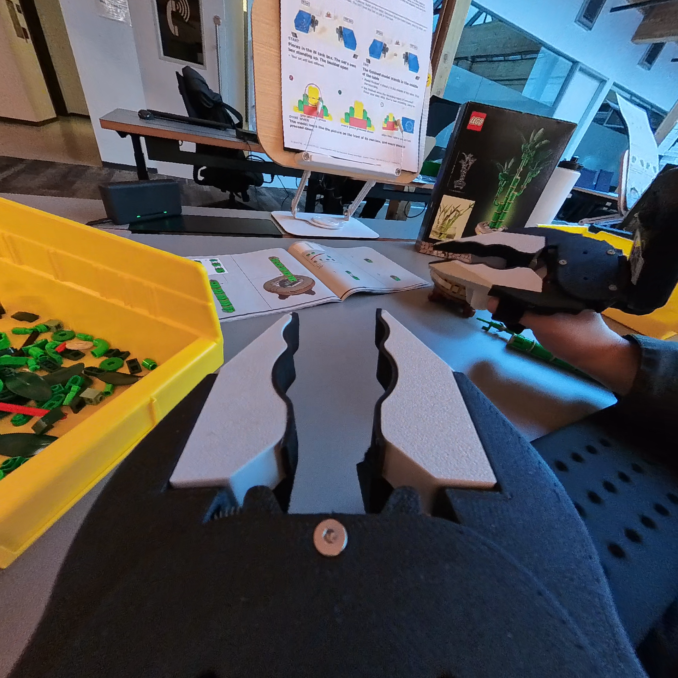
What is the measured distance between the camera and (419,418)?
0.077 metres

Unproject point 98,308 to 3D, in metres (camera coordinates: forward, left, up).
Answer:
(0.233, 0.197, 0.025)

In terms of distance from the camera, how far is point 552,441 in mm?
227

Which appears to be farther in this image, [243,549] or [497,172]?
[497,172]

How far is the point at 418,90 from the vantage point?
21.52 inches

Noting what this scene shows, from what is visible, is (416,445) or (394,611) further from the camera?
(416,445)

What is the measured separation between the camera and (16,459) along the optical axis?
164mm

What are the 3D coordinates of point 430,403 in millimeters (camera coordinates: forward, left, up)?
(82, -26, -18)

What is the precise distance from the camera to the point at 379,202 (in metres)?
2.477

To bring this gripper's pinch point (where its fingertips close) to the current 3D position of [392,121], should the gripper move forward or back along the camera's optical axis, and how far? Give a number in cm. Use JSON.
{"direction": "forward", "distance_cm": 39.3}

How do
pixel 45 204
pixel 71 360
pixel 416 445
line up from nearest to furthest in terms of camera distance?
pixel 416 445, pixel 71 360, pixel 45 204

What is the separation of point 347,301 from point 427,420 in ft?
1.085

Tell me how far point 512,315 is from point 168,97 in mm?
4609

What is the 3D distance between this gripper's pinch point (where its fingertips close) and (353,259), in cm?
39.3

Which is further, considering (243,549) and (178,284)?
(178,284)

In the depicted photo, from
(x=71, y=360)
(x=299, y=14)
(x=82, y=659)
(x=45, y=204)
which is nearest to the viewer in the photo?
(x=82, y=659)

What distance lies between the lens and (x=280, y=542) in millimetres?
50

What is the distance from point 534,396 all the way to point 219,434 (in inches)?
13.08

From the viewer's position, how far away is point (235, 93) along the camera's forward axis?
3481 mm

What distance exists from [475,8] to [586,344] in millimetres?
5661

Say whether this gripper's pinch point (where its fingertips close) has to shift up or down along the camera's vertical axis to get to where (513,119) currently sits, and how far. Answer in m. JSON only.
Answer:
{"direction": "up", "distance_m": 0.365}

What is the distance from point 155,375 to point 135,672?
0.162 meters

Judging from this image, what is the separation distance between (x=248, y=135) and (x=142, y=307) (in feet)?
5.706

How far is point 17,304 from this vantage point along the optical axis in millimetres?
263

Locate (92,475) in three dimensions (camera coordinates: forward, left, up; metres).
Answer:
(0.143, 0.124, -0.068)

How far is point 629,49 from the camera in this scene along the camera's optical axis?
4.656 m

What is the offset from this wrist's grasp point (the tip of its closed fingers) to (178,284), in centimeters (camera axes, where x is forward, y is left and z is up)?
(4.6, 11.1, 2.3)
